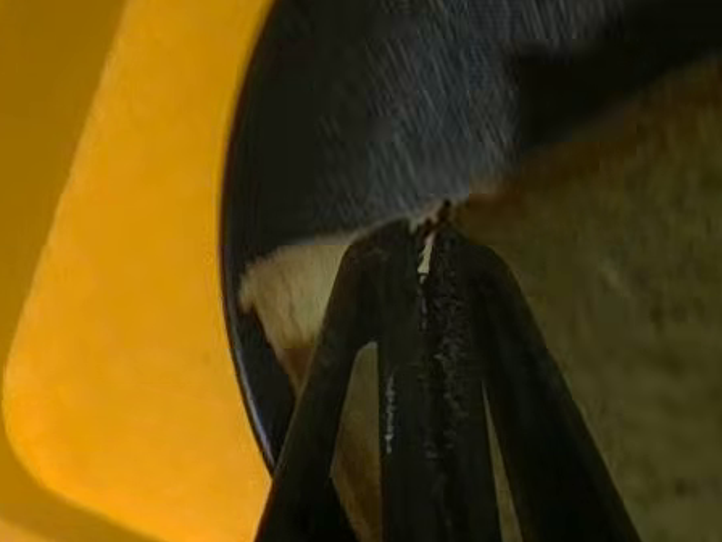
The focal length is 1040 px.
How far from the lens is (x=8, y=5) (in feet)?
0.67

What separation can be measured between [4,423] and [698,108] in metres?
0.15

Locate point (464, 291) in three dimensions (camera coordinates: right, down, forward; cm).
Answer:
(1.1, 0.2, 11.1)

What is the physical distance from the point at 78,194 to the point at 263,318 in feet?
0.21

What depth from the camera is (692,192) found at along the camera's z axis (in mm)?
175

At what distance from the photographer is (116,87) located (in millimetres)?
225

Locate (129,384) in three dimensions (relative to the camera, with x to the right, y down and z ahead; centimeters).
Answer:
(-4.9, 2.4, 21.9)

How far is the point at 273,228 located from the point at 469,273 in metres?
0.08

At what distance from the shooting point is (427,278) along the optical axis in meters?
0.11

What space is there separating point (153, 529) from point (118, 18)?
10.8cm

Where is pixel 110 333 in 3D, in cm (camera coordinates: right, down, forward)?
(-5.3, 1.3, 22.1)

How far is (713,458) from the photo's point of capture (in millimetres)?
163

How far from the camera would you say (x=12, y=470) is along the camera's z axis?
0.22m

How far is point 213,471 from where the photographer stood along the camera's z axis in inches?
8.39

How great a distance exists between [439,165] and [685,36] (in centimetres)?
4.9

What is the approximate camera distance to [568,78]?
0.608 ft

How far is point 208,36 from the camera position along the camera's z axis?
22.2cm
